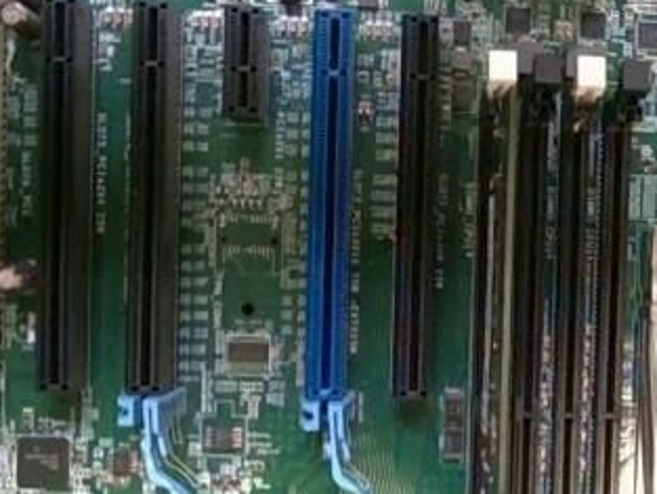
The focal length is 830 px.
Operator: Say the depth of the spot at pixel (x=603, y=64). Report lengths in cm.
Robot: It's 18.2 cm away.
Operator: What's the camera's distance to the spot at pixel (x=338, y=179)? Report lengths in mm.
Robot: Estimated at 199 mm.
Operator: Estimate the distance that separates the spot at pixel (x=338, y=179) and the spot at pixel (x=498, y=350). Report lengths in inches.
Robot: About 2.2 in.
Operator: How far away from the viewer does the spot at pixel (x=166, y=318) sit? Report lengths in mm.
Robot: Roughly 201 mm from the viewpoint.
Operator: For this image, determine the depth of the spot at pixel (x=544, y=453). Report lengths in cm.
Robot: Somewhere near 19.6 cm.
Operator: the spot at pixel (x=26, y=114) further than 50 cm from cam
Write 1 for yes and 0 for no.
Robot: 0
